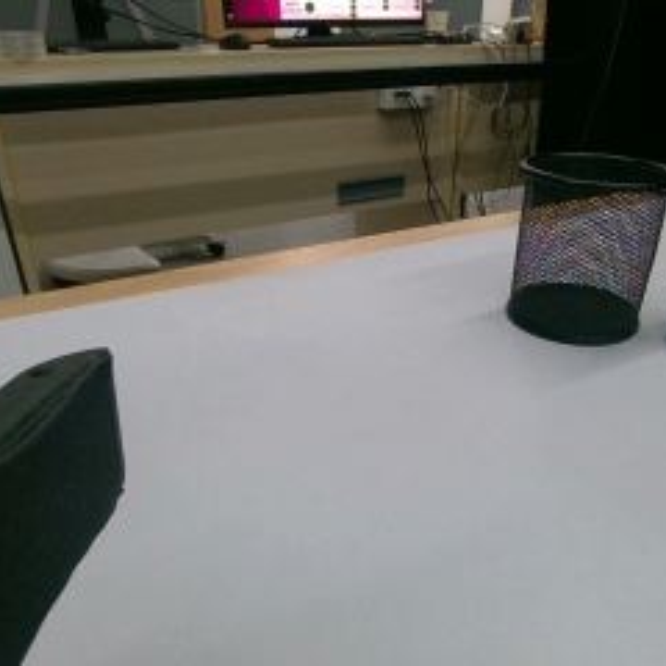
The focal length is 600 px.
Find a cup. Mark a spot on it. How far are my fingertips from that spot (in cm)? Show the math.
Where the fingertips would meet: at (393, 373), depth ~ 11.4 cm
Cup: at (598, 195), depth ~ 32.1 cm
Forward = object depth - fingertip depth = 32.1 - 11.4 = 20.7 cm
Right of the fingertips ~ 12.7 cm
Down from the fingertips ~ -8.1 cm
Total distance = sqrt(forward**2 + right**2 + down**2) = sqrt(20.7**2 + 12.7**2 + (-8.1)**2) = 25.6 cm
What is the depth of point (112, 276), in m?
1.92
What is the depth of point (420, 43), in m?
1.69
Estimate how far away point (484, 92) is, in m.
1.69
